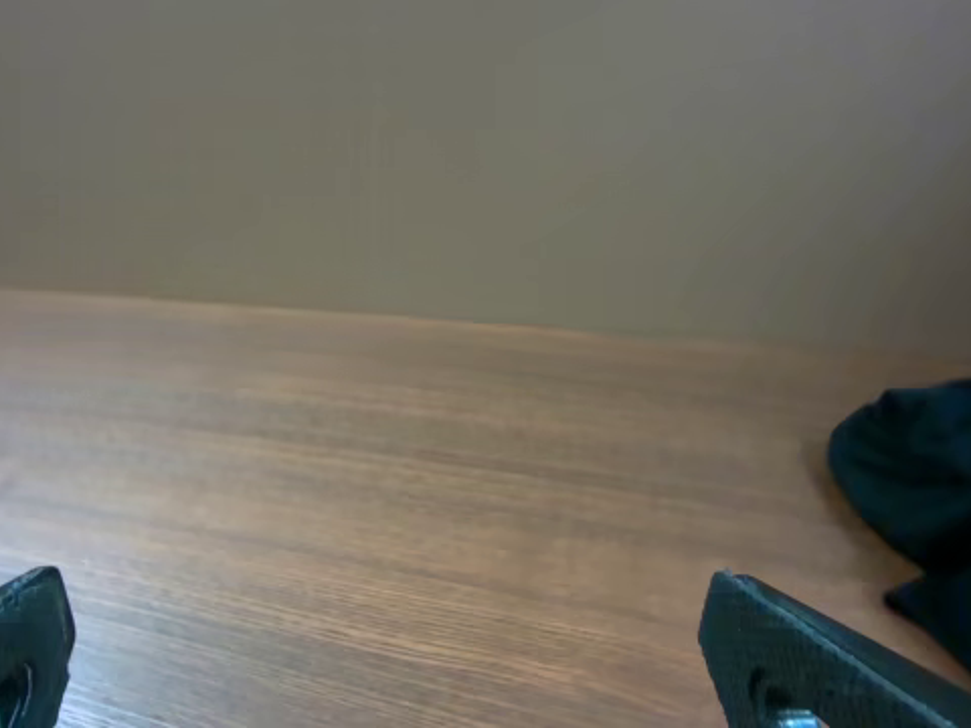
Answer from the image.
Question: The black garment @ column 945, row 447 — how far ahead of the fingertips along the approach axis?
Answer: I'd say 21.4 cm.

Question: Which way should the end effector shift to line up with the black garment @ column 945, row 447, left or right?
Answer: Going by the photo, right.

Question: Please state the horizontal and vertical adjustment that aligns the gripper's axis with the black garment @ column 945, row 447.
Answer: Shift 27.7 cm right and 10.6 cm down.

